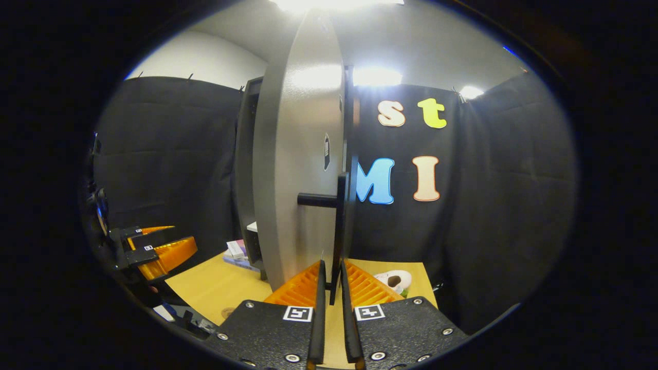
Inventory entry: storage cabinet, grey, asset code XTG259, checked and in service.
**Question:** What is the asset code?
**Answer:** The asset code is XTG259.

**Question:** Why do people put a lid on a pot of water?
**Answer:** A lid traps heat so the water boils faster.

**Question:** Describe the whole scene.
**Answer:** A fisheye view shows a gripper with orange fingers in front of a tall grey cabinet whose door has a black handle. Colourful letters hang on a black curtain to the right, and a yellow tabletop holds a white roll and a few small items. Another orange-fingered gripper is visible at the left.

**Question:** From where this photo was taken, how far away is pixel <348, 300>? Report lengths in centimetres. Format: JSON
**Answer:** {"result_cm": 6.9}

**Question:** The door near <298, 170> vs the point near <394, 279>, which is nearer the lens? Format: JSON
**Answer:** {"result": "door"}

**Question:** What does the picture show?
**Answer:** It shows a gripper close to a grey cabinet door in a workspace surrounded by black curtains.

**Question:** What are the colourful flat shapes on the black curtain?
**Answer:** They are large cut-out letters.

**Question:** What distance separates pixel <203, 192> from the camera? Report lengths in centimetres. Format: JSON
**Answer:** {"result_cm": 82.4}

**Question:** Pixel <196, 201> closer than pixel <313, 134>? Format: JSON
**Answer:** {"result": false}

